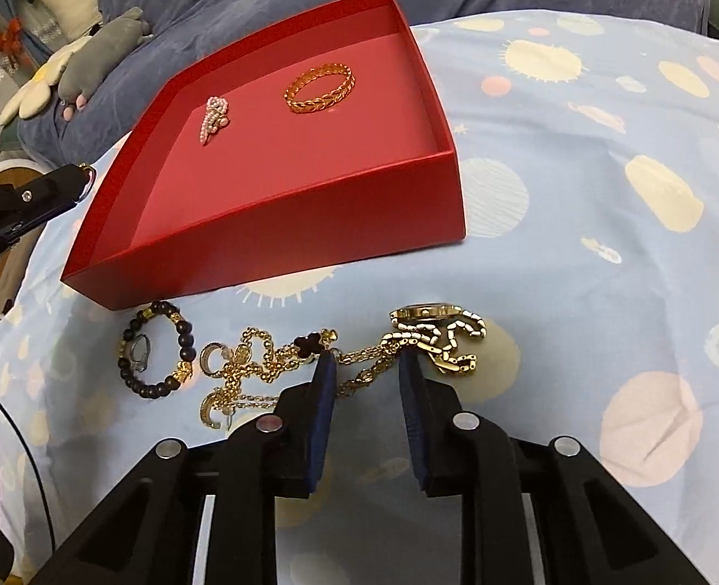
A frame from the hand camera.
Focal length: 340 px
the point at (636, 238) or the point at (546, 93) farther away: The point at (546, 93)
more distant: the point at (293, 396) or the point at (168, 418): The point at (168, 418)
est. distance the point at (373, 26) to the point at (120, 324): 316 mm
the point at (120, 324) z distance from camera: 189 mm
greater camera distance (the point at (373, 26), the point at (646, 381)): The point at (373, 26)
3D dist the point at (293, 396) to the point at (168, 418): 101 mm
